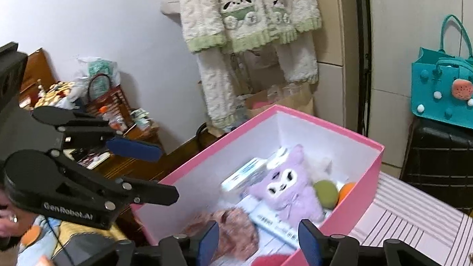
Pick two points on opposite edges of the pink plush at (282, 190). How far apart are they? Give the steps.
Physical size ≈ 9.0 cm
Edges: (275, 167), (294, 228)
Apparent size = √((294 − 275)² + (228 − 167)²) = 64 px
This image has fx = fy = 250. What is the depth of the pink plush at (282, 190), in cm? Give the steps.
Depth = focal length × physical size / apparent size = 250 × 9.0 / 64 = 35.2 cm
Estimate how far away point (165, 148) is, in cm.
149.8
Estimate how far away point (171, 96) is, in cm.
137.7
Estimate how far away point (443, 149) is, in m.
0.663
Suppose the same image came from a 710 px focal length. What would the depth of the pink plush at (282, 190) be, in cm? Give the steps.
Depth = focal length × physical size / apparent size = 710 × 9.0 / 64 = 99.8 cm
